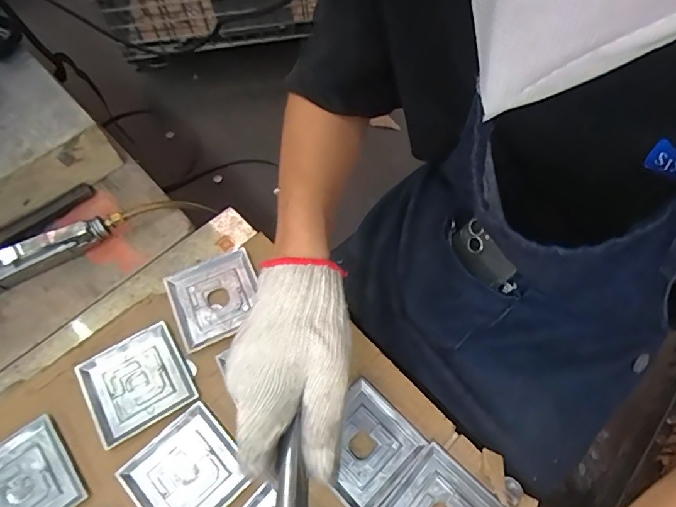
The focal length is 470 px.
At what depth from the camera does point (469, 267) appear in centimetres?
47.4

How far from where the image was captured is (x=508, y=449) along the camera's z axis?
452 mm

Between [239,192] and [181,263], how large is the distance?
90.9 centimetres

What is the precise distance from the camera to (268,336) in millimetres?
302

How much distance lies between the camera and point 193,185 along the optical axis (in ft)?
4.54

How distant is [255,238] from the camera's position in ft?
1.76

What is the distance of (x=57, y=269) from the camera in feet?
1.76

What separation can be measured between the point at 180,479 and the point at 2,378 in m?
0.21

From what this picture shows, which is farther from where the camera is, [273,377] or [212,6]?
[212,6]

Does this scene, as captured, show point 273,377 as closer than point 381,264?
Yes

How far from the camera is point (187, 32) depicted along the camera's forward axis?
1409mm

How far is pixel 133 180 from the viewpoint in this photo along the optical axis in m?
0.60

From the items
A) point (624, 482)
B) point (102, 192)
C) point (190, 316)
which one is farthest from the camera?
point (624, 482)

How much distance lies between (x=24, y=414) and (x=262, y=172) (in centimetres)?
107.1

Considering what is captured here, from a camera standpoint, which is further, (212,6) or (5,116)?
(212,6)

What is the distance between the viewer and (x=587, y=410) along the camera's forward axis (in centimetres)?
46.2

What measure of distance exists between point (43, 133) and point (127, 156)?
0.281 feet

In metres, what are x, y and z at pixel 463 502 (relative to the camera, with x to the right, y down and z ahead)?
(0.112, 0.221, 0.412)

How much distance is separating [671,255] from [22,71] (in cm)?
66.6

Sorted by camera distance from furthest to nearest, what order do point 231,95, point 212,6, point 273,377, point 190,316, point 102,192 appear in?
point 231,95 → point 212,6 → point 102,192 → point 190,316 → point 273,377

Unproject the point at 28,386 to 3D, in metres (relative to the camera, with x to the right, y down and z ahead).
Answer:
(-0.297, 0.128, 0.485)

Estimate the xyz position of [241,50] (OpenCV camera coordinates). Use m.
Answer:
(-0.296, -0.627, 1.494)

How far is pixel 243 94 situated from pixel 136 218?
1071 millimetres
